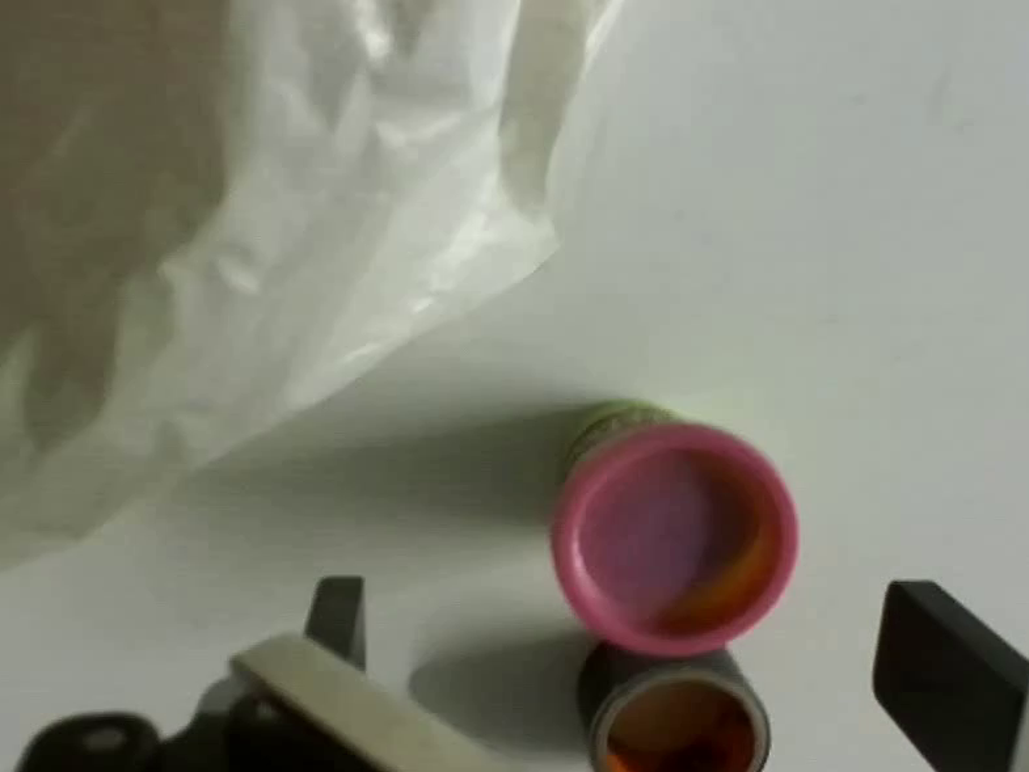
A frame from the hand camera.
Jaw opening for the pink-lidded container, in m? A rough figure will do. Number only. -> 0.05
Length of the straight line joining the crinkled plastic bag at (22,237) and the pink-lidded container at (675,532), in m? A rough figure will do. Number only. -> 0.14
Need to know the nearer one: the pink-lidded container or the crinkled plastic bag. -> crinkled plastic bag
